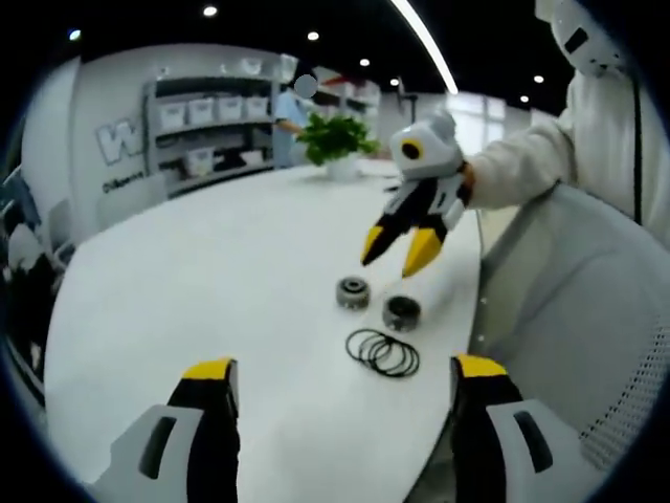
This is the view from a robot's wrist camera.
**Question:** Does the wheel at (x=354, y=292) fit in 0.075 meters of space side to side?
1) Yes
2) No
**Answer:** 1) Yes

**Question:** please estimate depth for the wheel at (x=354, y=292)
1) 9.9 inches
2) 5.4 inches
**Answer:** 1) 9.9 inches

